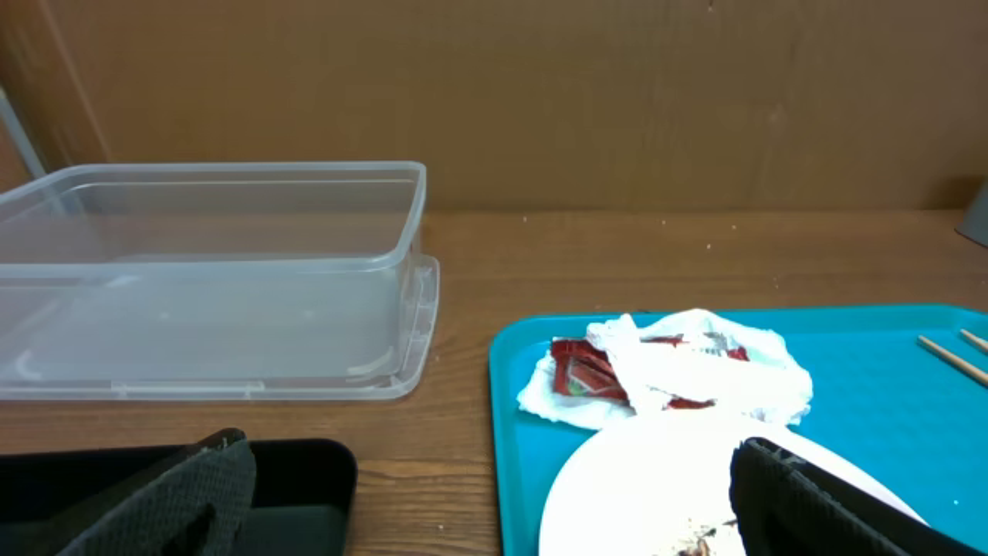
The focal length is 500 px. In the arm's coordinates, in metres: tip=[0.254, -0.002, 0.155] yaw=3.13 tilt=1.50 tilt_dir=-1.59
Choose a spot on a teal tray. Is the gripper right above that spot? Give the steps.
Teal tray: pixel (897, 416)
Spot straight below the gripper: below the picture
Error right in the picture: about 0.265 m
Error up in the picture: about 0.169 m
Picture right, in the arm's axes = (cos(yaw), sin(yaw)) = (cos(3.13), sin(3.13)) = (-1.000, 0.012)
Picture up, in the arm's axes = (-sin(yaw), cos(yaw)) = (-0.012, -1.000)
Move = error right * picture right + error up * picture up = 0.265 * (-1.000, 0.012) + 0.169 * (-0.012, -1.000) = (-0.267, -0.166) m
Goal = tip + move = (0.254, -0.002) + (-0.267, -0.166) = (-0.013, -0.168) m
Distance to move = sqrt((-0.267)^2 + (-0.166)^2) = 0.314 m
Lined up (within 0.02 m)? 0.314 >= 0.02, so no
